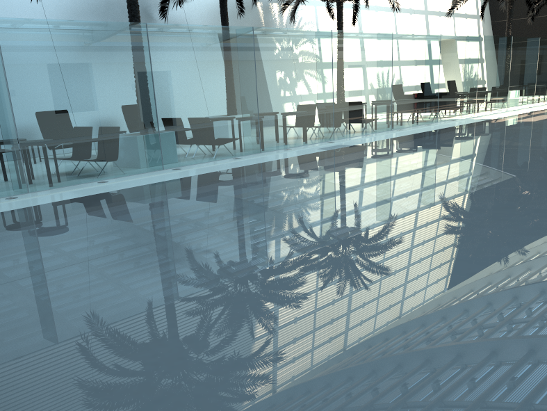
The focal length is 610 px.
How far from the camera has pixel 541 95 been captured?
2729cm

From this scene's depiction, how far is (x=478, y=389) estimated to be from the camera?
297cm

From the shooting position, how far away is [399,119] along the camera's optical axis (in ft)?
61.6

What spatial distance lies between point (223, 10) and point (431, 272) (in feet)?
51.5

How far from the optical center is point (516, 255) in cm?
528

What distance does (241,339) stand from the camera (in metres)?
3.78

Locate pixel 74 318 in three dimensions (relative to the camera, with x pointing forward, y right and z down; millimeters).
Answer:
(4321, -1447, 815)

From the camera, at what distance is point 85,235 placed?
278 inches

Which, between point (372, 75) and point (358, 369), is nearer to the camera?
point (358, 369)

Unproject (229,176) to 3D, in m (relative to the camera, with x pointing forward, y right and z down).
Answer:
(11.23, -0.81, -0.51)

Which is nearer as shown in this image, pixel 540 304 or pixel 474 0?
pixel 540 304

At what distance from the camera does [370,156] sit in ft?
42.7

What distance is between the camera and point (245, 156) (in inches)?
550

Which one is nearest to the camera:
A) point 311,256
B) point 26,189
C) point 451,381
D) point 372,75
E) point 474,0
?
point 451,381

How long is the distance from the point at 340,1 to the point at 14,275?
783 inches

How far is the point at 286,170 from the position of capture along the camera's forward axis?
11520mm

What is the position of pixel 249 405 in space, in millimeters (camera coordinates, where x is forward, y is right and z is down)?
(2937, -123, 997)

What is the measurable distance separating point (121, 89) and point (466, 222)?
23.7 ft

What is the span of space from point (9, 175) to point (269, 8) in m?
16.2

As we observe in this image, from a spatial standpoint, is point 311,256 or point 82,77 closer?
point 311,256

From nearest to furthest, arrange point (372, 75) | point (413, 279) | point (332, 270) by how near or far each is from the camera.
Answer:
point (413, 279)
point (332, 270)
point (372, 75)

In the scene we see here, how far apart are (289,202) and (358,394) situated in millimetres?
5501

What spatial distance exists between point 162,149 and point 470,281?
861cm
